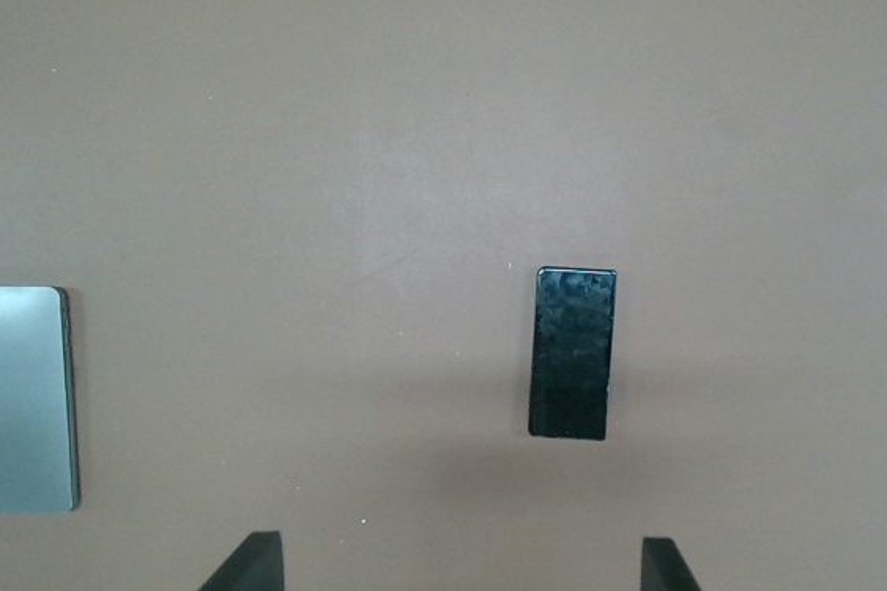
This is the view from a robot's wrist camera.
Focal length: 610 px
### How far above or below the gripper's pointing line does the phone at (x=575, y=298) sit in the in-hand camera (centimetres)? Format: JSON Positive means up.
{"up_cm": 4}

### Would you need to slide right to line up with the phone at (x=575, y=298)? Format: JSON
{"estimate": true}

### Forward gap along the tool axis between gripper tips and the phone at (x=575, y=298) (centimetres)? Format: JSON
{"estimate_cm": 40}

